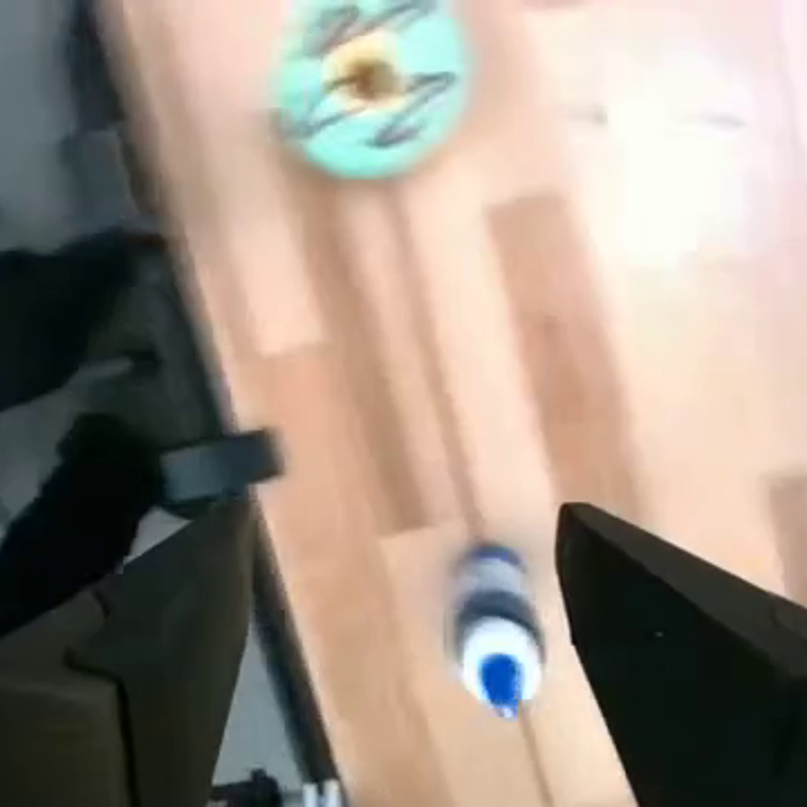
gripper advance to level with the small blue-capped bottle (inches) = 5
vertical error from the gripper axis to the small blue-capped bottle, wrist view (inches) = 5 down
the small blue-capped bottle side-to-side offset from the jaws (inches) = 2 right
